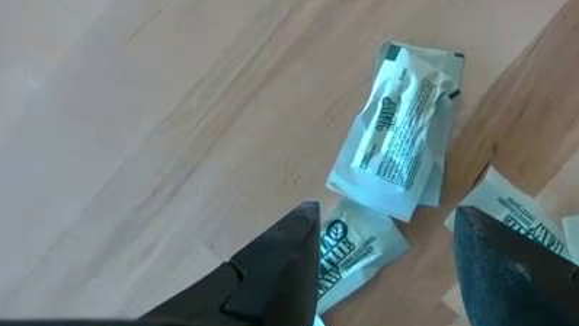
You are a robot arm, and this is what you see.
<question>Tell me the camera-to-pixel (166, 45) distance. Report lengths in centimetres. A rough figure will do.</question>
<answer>around 20 centimetres</answer>
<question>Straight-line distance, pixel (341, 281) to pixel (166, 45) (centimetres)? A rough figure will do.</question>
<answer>around 12 centimetres</answer>
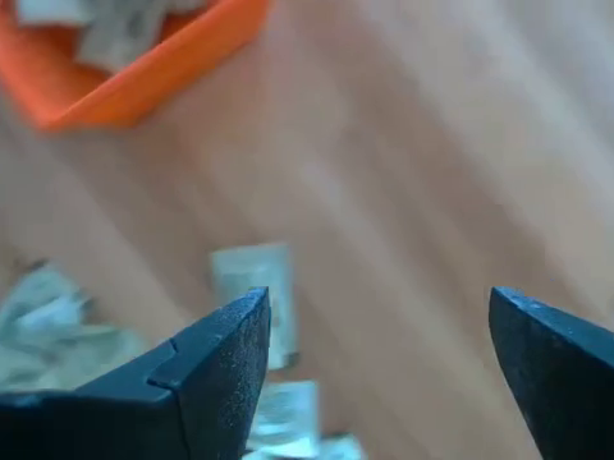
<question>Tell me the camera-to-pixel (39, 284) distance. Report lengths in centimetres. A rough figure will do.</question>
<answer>around 21 centimetres</answer>
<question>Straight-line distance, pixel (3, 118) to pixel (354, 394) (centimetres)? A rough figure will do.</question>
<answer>around 22 centimetres</answer>
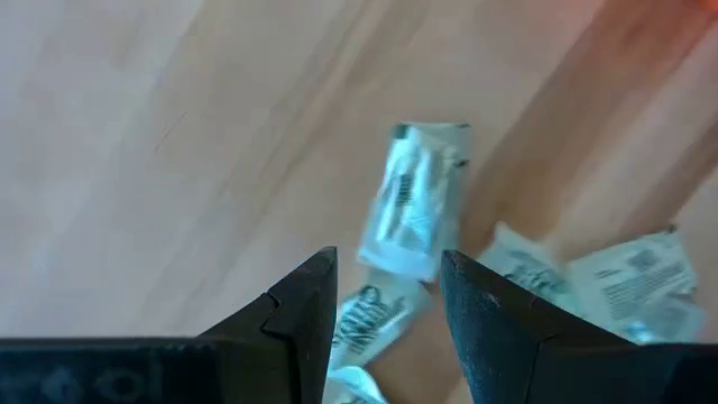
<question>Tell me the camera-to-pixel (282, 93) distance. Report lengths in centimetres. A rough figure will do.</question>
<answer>around 15 centimetres</answer>
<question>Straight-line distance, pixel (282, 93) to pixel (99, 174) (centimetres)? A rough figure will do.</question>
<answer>around 9 centimetres</answer>
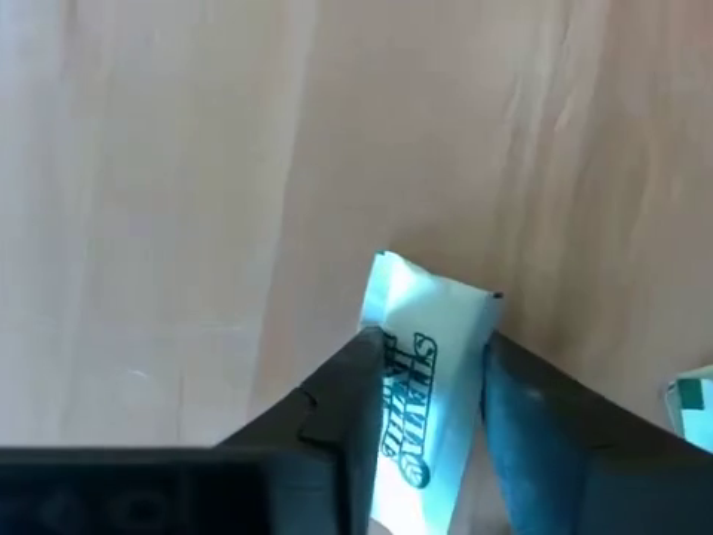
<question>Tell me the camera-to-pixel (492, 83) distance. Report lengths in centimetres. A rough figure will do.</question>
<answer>around 10 centimetres</answer>
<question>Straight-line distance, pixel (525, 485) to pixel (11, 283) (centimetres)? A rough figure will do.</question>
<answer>around 12 centimetres</answer>
